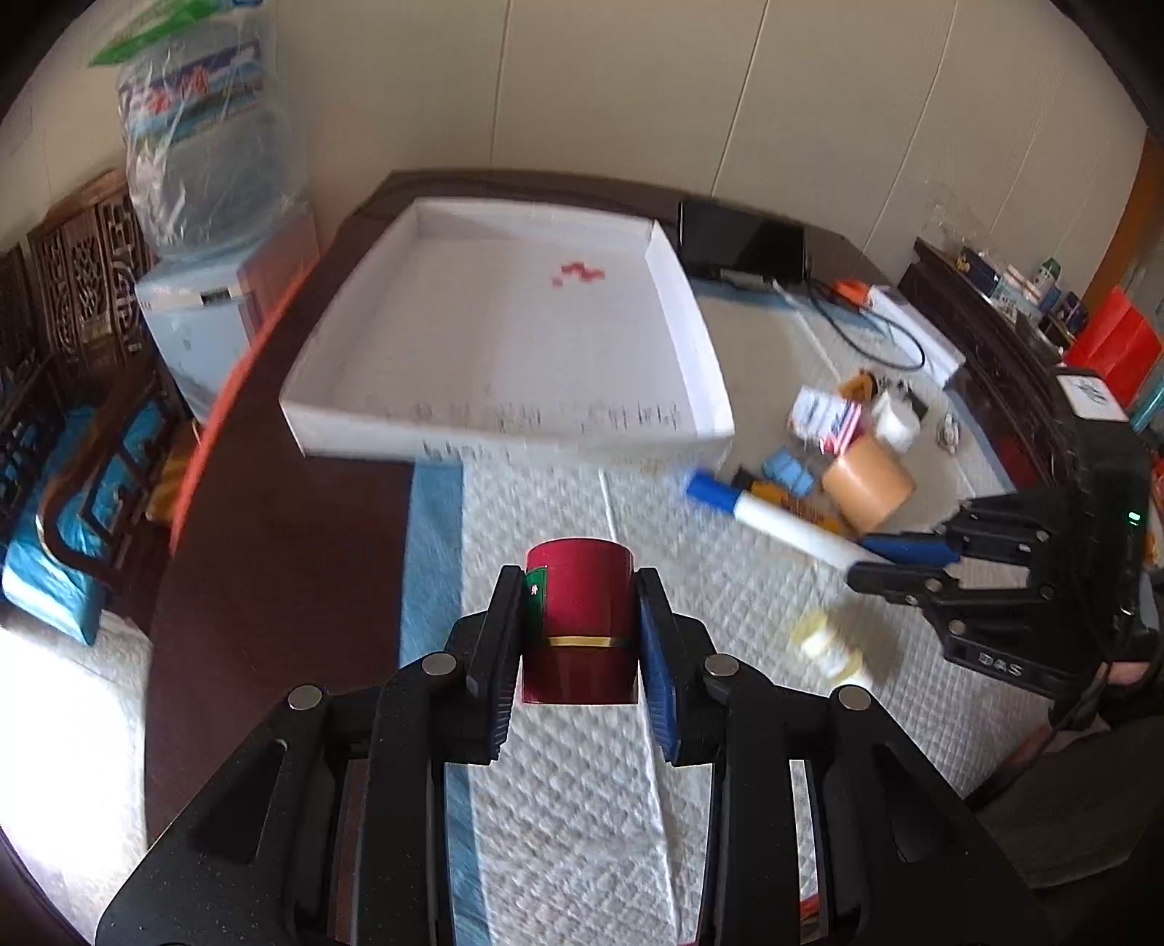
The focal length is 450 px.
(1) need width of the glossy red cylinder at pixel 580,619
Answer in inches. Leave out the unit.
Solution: 1.0
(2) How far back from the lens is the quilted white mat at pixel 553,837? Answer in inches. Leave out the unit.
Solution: 5.3
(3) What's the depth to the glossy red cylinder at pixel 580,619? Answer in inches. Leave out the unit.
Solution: 3.8
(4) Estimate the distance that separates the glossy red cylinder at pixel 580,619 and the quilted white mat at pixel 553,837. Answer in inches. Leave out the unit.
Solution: 4.7
